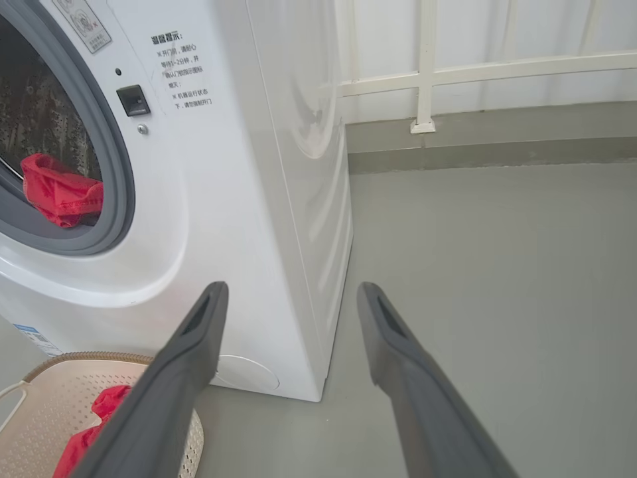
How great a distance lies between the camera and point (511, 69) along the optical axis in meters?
0.885

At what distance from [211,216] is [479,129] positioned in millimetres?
916

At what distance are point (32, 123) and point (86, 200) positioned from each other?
0.182 m

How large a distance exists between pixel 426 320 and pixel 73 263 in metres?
0.552

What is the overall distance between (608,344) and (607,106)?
78.2 centimetres

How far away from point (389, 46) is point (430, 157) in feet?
1.049

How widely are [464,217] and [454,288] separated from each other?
22.3 cm

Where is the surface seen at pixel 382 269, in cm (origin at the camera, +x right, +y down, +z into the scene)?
(12.8, 6.2, 68.9)

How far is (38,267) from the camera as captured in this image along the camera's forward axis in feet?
1.375

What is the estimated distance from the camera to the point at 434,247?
720 mm

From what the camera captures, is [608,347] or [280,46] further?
[608,347]

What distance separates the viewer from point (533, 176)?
2.831 ft

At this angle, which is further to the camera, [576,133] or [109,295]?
[576,133]

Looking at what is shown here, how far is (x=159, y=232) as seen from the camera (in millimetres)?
325

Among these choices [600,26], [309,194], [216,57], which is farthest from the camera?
[600,26]

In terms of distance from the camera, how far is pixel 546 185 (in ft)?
2.721

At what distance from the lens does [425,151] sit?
0.928 meters

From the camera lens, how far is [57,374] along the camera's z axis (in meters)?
0.460

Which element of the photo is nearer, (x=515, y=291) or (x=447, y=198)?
(x=515, y=291)

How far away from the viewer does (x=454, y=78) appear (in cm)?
90.8

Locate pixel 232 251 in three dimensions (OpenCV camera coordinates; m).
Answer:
(-0.081, 0.012, 0.298)

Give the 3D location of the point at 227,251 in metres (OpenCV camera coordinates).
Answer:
(-0.085, 0.012, 0.299)

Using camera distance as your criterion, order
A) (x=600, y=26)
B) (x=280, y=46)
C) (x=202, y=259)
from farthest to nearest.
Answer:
(x=600, y=26), (x=202, y=259), (x=280, y=46)
